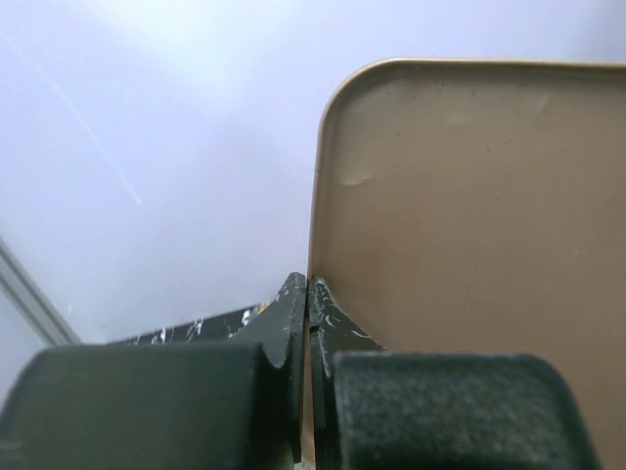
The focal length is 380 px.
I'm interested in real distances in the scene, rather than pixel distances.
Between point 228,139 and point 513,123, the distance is 453 millimeters.
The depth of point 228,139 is 526 millimeters.
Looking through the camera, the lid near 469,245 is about 132 millimeters away.
